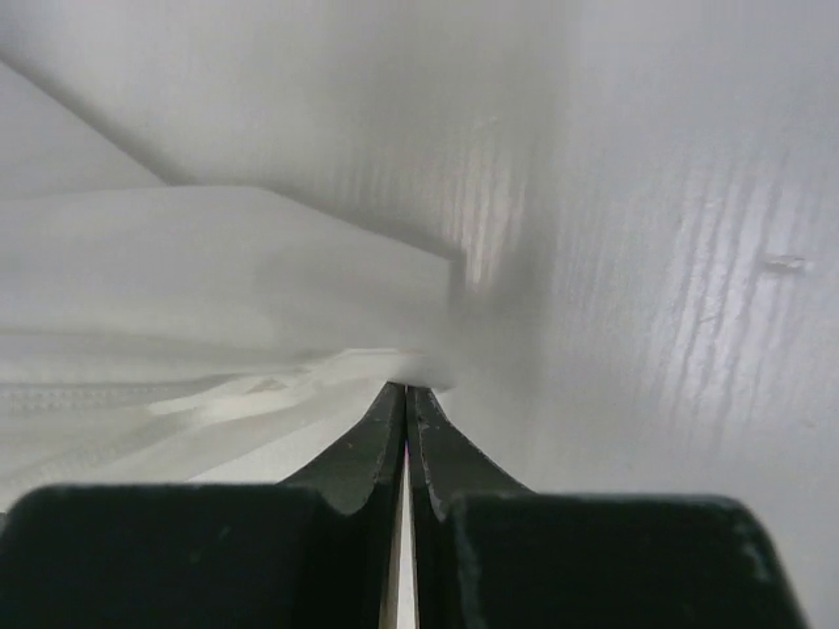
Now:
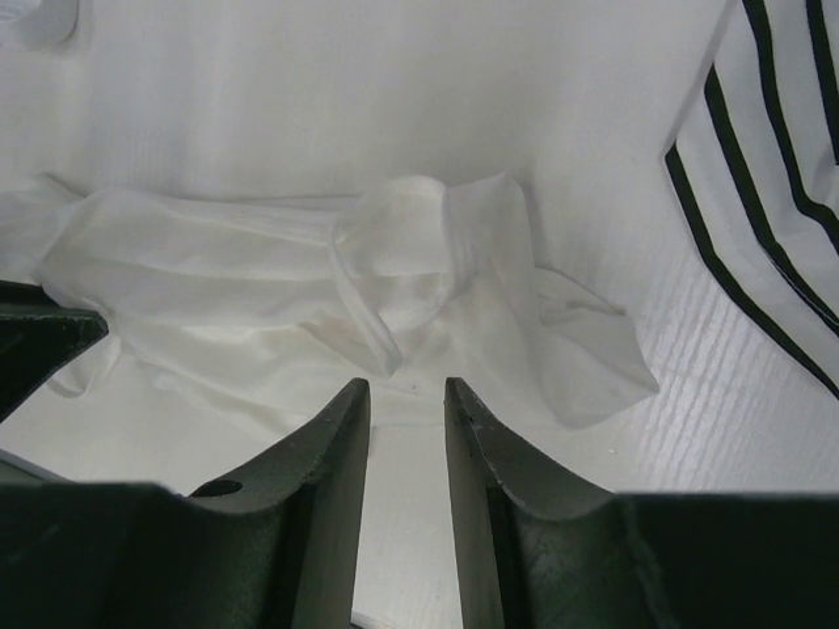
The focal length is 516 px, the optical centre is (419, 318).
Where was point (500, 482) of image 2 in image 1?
on the gripper
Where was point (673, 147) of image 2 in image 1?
out of view
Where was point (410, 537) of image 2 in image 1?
hidden
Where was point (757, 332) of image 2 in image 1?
out of view
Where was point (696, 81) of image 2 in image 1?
out of view
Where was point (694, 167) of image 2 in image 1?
out of view
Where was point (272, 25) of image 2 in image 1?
out of view
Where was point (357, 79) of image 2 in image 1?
out of view
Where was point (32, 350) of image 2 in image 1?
moved
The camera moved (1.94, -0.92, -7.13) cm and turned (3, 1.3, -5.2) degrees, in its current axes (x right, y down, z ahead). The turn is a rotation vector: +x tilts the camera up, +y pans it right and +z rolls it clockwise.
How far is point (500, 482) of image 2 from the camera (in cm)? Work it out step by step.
Match in image 1: it moves with the camera, so can't triangulate
Estimated depth ≈ 7.7 cm
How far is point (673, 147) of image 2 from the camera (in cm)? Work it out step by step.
Match in image 1: out of view, so can't triangulate
Estimated depth ≈ 18.9 cm
